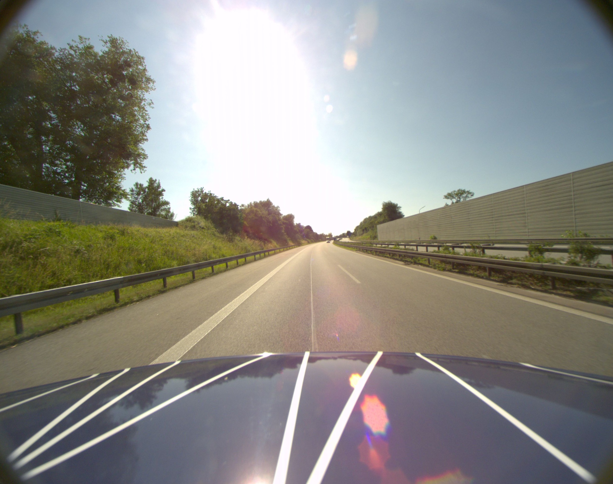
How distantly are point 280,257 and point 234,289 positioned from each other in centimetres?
1405

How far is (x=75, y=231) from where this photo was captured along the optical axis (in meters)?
11.0

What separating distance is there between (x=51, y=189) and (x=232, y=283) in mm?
30743

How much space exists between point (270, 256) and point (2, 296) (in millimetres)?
18372

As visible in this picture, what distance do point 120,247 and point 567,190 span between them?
33.7m

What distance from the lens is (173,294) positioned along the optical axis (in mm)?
7402

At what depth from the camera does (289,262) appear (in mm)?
17264

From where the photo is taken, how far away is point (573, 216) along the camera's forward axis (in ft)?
60.6

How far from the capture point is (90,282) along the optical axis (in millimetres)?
8518

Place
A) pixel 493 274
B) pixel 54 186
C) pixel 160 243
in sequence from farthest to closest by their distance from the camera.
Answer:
1. pixel 54 186
2. pixel 160 243
3. pixel 493 274

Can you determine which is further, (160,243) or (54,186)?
(54,186)

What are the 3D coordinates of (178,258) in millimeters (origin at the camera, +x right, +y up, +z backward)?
(-8795, -966, -14646)

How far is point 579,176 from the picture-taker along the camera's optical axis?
1780 cm

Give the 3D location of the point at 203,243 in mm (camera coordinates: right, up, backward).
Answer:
(-10201, 105, -20976)

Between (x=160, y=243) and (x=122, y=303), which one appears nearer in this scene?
(x=122, y=303)

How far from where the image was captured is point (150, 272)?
11.8m

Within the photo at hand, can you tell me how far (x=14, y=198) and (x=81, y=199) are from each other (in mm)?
22469

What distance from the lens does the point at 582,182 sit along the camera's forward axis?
17644 mm

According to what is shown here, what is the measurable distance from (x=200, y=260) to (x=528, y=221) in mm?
31939

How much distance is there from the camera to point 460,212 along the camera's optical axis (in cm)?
3250

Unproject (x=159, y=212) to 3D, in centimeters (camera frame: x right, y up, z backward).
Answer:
(-3313, 717, -4799)

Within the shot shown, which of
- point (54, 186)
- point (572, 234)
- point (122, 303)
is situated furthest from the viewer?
point (54, 186)

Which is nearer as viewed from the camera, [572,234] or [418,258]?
[418,258]
